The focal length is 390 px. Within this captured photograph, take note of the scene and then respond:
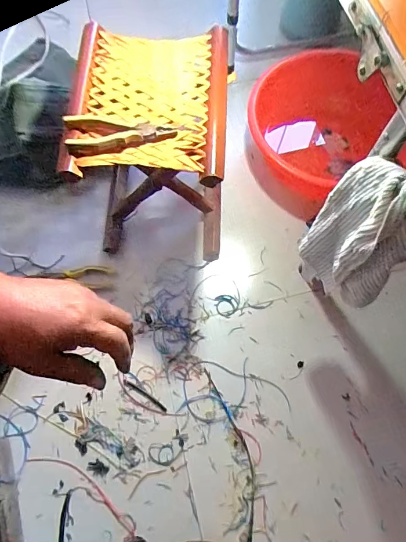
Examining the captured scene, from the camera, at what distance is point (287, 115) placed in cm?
107.3

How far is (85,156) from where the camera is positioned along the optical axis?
0.60 m

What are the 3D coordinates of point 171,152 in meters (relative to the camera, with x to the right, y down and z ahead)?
(-0.051, -0.190, 0.629)

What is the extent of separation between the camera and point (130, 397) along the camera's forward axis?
2.466 feet

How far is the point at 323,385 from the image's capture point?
75.2 centimetres

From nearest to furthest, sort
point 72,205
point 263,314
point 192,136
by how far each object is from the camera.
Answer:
1. point 192,136
2. point 263,314
3. point 72,205

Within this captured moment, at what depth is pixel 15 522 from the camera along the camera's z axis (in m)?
0.66

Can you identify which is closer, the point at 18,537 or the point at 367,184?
the point at 367,184

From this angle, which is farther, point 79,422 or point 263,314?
point 263,314

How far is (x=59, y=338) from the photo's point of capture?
32.6 centimetres

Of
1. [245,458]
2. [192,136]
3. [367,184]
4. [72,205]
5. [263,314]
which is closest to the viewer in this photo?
[367,184]

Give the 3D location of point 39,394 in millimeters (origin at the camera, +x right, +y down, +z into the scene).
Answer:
(-316, 240, 755)

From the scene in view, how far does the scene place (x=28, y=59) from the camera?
3.677 ft

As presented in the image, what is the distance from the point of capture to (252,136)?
927 millimetres

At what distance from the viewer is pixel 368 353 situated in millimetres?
781

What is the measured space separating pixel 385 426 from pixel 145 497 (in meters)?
0.45

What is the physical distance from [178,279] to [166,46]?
1.462 ft

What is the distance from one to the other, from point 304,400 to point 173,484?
0.936ft

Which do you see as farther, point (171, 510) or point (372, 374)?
point (372, 374)

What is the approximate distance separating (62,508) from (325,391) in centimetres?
51.8

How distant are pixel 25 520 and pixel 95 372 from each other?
501mm

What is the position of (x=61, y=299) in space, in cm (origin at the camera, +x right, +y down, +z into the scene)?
(-12.3, 2.4, 33.9)

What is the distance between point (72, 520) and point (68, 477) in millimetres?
69
